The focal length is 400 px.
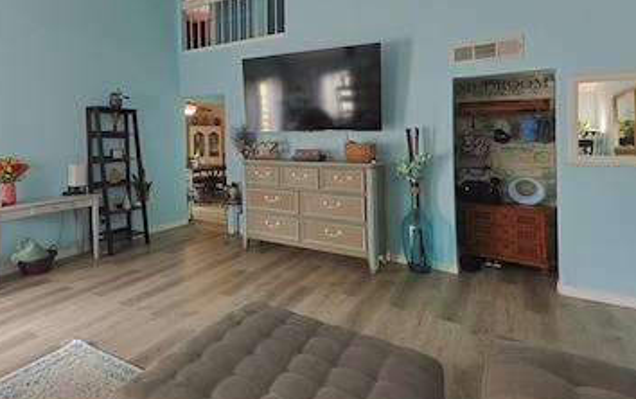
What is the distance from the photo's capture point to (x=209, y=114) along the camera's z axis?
1045 cm

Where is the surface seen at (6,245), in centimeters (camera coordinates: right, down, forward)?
(-330, 49, 378)

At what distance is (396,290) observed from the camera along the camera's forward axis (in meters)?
3.85

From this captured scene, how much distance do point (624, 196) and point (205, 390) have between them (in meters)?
3.58

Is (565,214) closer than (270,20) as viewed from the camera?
Yes

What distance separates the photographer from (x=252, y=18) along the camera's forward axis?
520 cm

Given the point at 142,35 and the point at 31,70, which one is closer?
the point at 31,70

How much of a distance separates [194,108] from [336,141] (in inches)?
234

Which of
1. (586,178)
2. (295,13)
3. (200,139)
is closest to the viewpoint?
(586,178)

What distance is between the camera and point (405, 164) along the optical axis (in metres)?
4.23

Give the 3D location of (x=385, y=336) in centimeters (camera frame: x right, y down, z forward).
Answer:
(40, 90, 299)

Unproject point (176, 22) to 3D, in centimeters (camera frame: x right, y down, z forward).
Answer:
(-216, -269, 552)

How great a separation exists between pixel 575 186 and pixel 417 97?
1.51 meters

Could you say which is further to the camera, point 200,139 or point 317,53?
point 200,139

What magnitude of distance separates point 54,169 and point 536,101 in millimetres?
5190

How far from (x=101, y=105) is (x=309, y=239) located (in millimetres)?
3108

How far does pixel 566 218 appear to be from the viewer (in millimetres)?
3874

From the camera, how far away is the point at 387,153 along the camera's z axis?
4538 millimetres

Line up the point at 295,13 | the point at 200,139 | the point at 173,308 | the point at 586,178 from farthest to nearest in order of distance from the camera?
the point at 200,139 > the point at 295,13 > the point at 586,178 > the point at 173,308

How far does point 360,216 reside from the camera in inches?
167

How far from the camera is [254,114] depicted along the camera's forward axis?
488cm

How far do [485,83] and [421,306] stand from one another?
2501 mm

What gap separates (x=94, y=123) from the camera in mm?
4560
